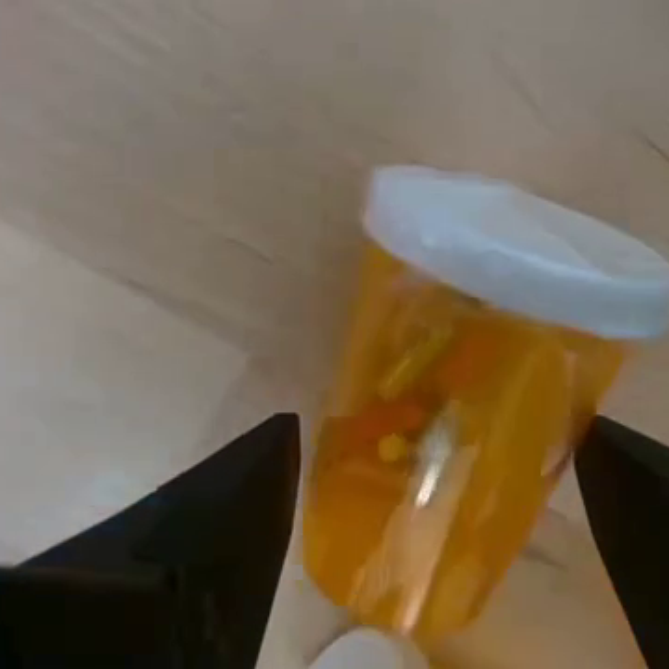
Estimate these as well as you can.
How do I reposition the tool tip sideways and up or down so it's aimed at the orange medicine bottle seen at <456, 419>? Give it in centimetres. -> You'd go 0.0 cm to the right and 0.7 cm up.
